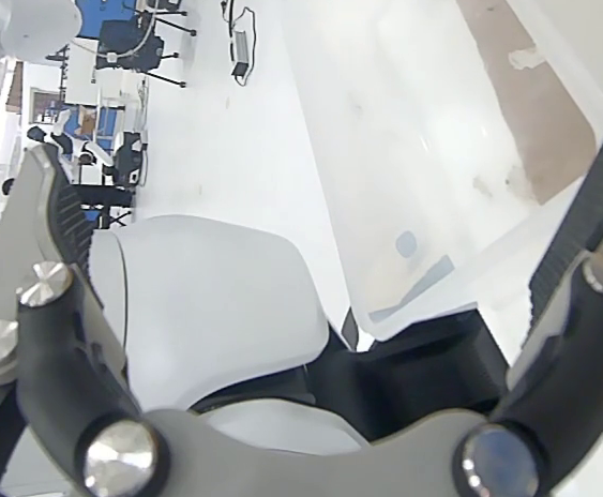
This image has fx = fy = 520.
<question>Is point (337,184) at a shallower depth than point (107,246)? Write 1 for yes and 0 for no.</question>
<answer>1</answer>
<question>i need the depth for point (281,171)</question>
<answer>92.7 inches.</answer>
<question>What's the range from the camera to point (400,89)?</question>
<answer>Looks like 16.7 inches.</answer>
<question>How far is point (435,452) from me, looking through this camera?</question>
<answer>That's 2.6 inches.</answer>
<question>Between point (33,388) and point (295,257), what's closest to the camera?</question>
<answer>The closer one is point (33,388).</answer>
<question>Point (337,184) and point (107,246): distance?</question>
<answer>The distance is about 9.9 inches.</answer>
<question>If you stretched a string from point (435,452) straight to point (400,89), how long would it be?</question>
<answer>Roughly 15.6 inches.</answer>
